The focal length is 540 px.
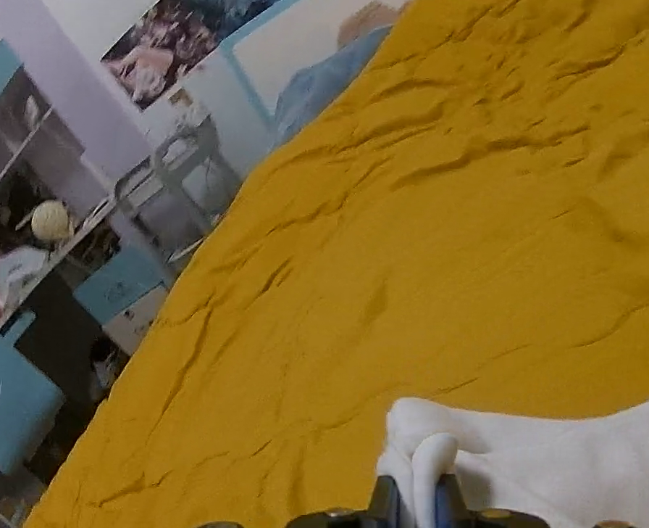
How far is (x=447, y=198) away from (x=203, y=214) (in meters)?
1.279

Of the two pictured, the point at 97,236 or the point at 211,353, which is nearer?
the point at 211,353

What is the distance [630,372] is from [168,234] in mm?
1723

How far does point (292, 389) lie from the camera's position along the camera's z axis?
531 millimetres

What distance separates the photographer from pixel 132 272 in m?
1.858

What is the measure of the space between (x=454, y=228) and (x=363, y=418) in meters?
0.276

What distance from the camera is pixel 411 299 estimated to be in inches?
21.21

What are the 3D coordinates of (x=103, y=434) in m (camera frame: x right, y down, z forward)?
(-0.327, 0.228, 0.712)

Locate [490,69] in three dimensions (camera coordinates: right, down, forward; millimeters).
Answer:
(313, -399, 1003)

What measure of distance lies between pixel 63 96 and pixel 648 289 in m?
1.999

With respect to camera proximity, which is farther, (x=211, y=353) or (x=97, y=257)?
(x=97, y=257)

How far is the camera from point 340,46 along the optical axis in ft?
5.182

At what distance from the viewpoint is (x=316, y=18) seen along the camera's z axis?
1.599m

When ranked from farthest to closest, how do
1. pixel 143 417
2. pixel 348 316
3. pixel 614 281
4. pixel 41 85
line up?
pixel 41 85
pixel 143 417
pixel 348 316
pixel 614 281

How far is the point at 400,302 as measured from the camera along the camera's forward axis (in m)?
0.546

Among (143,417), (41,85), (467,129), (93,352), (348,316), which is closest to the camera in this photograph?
(348,316)

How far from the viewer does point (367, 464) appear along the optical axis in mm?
378

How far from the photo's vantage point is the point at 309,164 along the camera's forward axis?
1.052 m

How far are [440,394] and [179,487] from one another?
0.291m

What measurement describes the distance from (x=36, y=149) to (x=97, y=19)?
61.3cm

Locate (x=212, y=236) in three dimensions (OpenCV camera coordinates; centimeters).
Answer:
(-20.8, -5.5, 99.5)

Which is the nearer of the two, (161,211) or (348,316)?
(348,316)

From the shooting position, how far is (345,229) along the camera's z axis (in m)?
0.831
